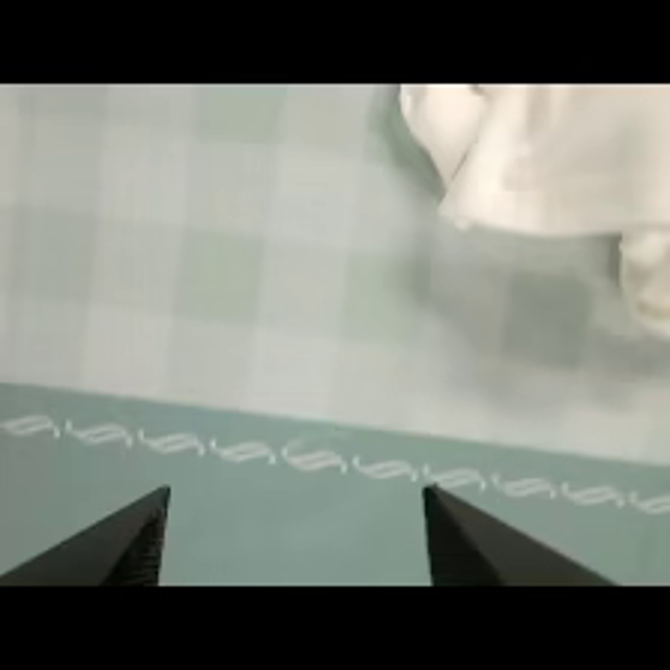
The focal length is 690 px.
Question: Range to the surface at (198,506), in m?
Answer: Roughly 0.355 meters.

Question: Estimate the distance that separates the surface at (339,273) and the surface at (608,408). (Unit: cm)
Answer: Roughly 15.9 centimeters.

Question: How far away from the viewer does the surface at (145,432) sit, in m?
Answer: Roughly 0.350 meters from the viewpoint.

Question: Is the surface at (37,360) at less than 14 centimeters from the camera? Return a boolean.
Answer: false

